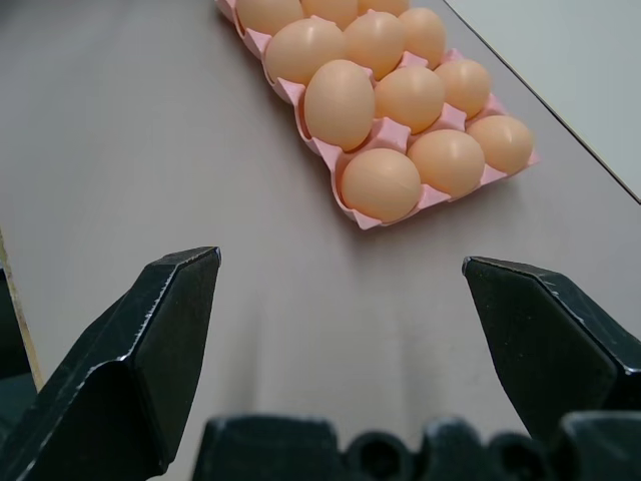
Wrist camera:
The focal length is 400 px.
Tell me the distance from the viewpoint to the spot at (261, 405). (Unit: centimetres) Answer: 16.9 cm.
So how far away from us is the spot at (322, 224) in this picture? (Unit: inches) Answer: 8.8 in.
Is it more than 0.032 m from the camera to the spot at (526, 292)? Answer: Yes.
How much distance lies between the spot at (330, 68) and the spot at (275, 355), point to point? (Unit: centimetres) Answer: 15.2 cm.
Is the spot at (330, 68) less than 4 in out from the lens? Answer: No.
